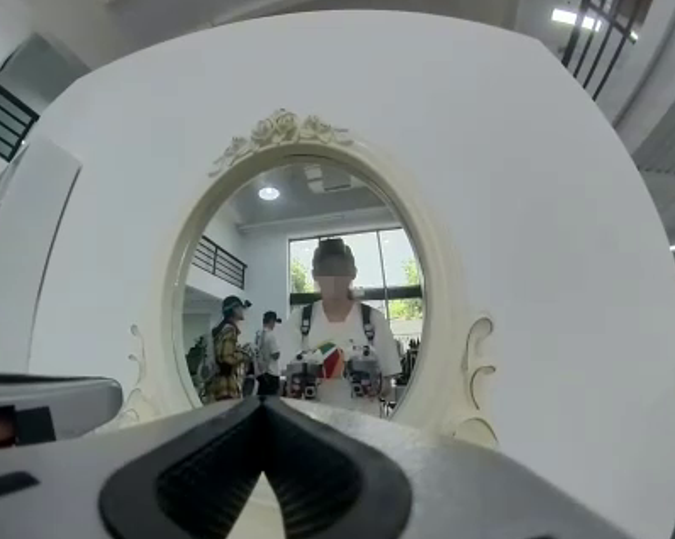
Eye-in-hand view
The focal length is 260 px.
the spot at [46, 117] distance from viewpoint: 127.7 cm
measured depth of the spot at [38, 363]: 41.5 cm
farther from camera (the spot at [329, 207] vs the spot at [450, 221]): the spot at [329, 207]
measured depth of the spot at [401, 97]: 52.4 cm
